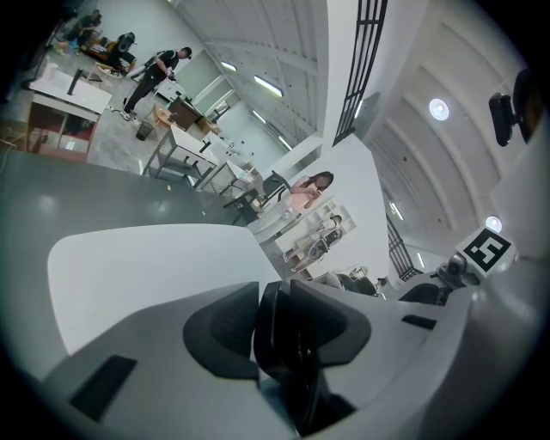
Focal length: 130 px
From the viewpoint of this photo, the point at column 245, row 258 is 44 centimeters away.
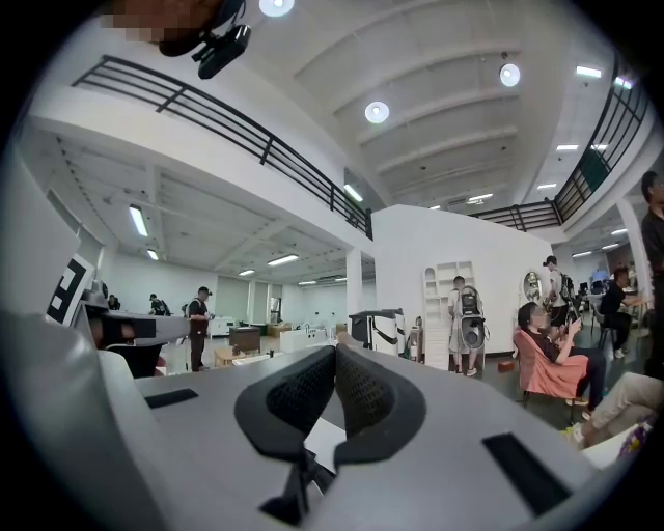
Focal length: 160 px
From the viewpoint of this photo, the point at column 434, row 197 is 644 centimeters away.
